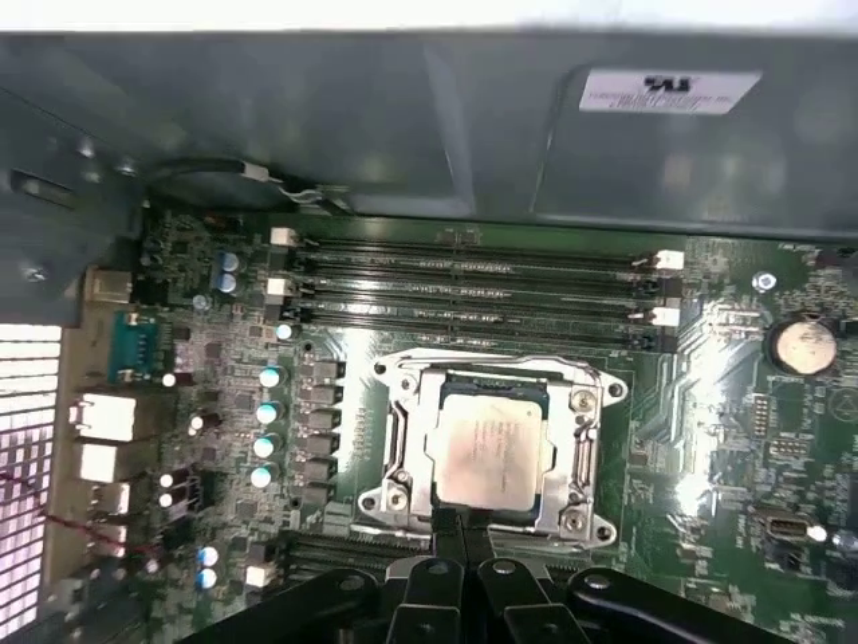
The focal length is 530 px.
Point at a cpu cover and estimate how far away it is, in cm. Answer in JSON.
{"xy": [401, 451], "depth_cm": 21.4}
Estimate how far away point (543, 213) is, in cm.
20.2
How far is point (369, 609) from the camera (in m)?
0.102
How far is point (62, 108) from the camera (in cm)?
14.1
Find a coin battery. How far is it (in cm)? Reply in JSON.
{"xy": [799, 346], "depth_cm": 19.5}
